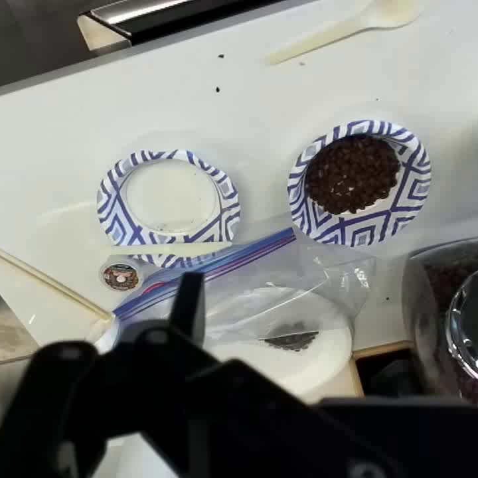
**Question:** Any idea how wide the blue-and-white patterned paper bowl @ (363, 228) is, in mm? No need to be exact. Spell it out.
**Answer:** one hundred forty-nine millimetres

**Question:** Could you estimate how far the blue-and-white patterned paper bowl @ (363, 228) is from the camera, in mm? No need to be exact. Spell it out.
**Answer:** five hundred fifty-five millimetres

